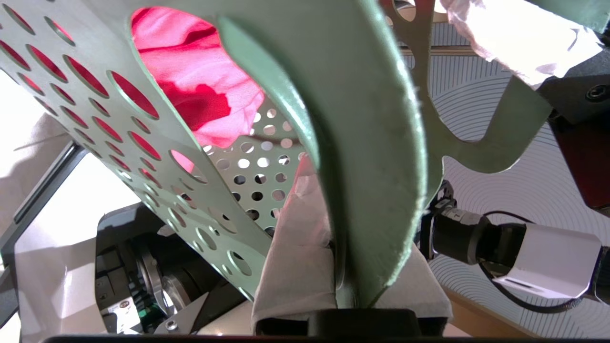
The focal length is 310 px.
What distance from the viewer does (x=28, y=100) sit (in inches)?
21.52

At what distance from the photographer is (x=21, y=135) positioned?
0.55 metres

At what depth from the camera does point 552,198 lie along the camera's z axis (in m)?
0.71

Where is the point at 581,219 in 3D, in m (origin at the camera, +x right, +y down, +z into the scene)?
(0.619, 0.099, 0.686)

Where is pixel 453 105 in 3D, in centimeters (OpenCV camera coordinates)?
(39.4, -18.5, 81.7)

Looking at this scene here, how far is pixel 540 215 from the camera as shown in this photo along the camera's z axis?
74.1 centimetres

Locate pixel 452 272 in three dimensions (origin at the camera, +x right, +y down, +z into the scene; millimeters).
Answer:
(474, 311, 990)

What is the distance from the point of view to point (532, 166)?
0.72 meters

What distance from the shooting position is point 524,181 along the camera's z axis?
29.27 inches

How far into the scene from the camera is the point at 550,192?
0.71m

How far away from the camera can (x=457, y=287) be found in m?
0.99

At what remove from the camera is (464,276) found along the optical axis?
958 millimetres
